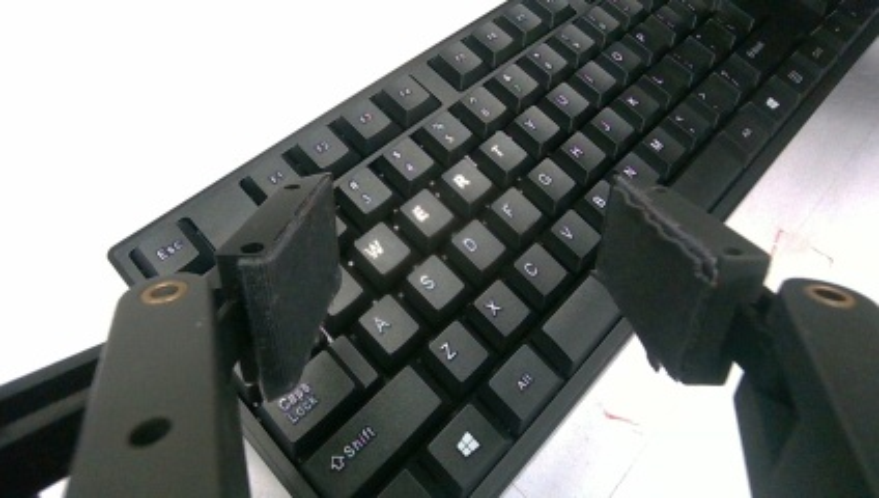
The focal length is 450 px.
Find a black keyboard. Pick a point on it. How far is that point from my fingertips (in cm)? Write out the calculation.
Where the fingertips would meet: at (459, 229), depth ≈ 10.8 cm
Black keyboard: at (577, 96), depth ≈ 17.4 cm
Ahead = object depth - fingertip depth = 17.4 - 10.8 = 6.6 cm
Right of the fingertips ≈ 4.8 cm
Down from the fingertips ≈ -5.4 cm
Straight-line distance = √(ahead² + right² + down²) = √(6.6² + 4.8² + (-5.4)²) = 9.8 cm
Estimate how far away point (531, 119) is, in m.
0.166
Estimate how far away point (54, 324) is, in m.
0.136
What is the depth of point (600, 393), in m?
0.148
